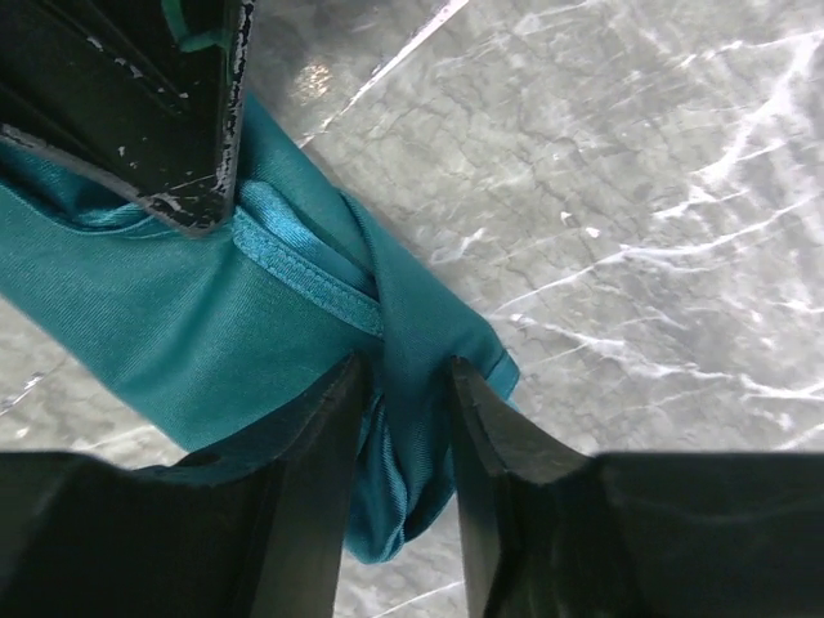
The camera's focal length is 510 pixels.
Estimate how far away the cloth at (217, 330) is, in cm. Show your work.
Actual span ≈ 8.5 cm
Edges: (143, 414), (341, 192)
Apparent span = √((341 − 143)² + (414 − 192)²) = 297 px
Depth = focal length × actual span / apparent span = 510 × 8.5 / 297 = 14.6 cm
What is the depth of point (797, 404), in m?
0.202
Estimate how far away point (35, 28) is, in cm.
7.9
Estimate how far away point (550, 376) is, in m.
0.177
